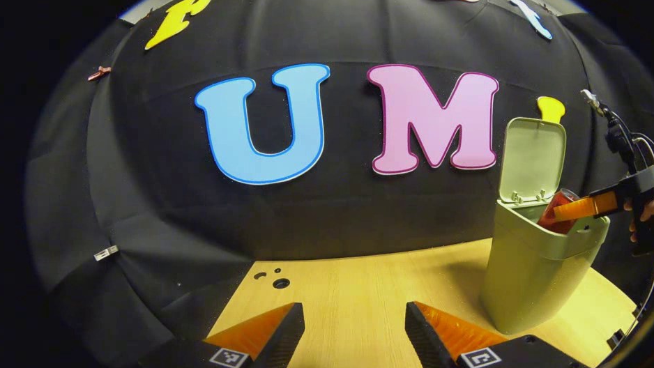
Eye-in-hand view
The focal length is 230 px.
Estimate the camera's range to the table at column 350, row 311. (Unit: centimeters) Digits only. 43.5
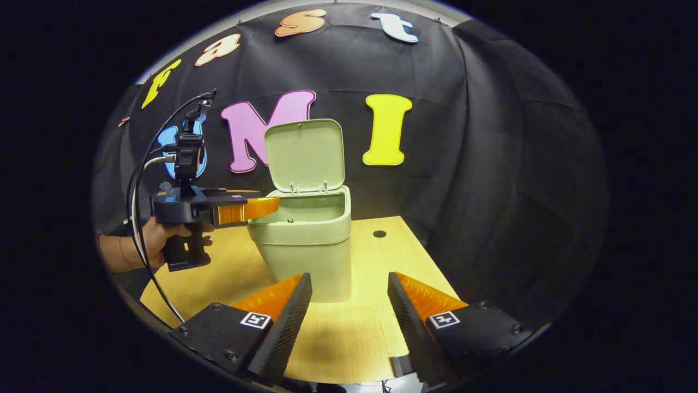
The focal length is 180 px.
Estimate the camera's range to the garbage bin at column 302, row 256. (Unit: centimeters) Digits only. 30.1
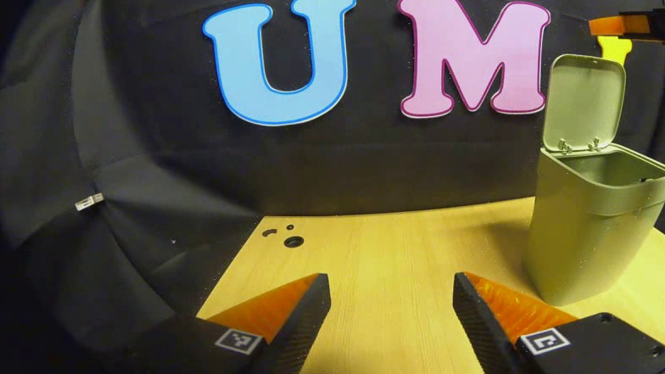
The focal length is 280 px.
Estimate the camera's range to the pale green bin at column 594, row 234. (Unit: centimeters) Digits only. 23.2
